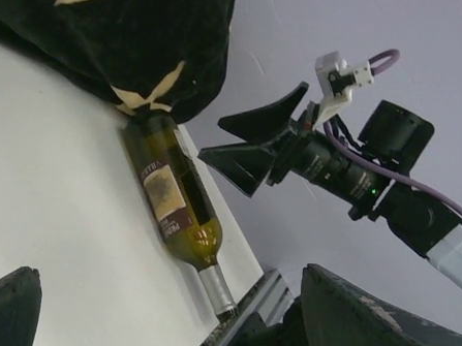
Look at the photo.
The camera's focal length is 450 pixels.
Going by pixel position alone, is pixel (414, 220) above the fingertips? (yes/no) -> yes
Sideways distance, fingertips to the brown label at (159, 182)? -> left 1.5 cm
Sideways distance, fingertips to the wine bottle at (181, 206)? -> right 1.3 cm
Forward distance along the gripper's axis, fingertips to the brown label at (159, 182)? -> about 32.2 cm
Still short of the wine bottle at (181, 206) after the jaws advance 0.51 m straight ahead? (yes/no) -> no
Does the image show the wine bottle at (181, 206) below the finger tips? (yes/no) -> no
